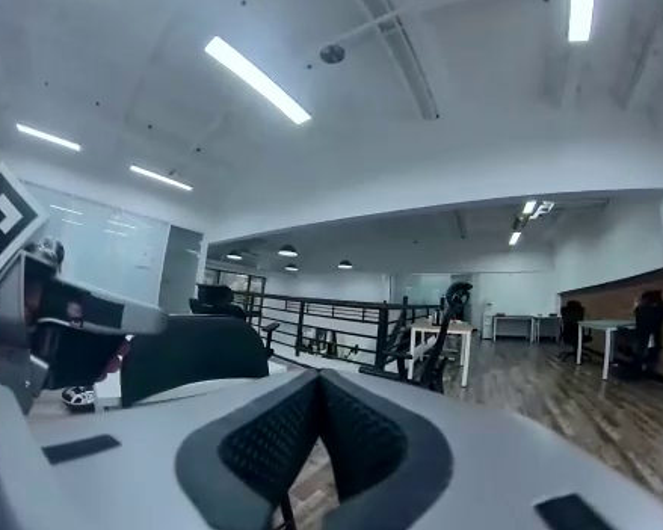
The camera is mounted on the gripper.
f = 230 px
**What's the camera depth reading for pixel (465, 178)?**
2.39 m.

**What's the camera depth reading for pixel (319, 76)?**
2.41 m.

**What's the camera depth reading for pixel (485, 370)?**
3.14 m.

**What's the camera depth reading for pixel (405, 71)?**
2.05 m.

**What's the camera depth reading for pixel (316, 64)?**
2.23 m.

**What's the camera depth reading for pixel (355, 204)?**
3.22 m.

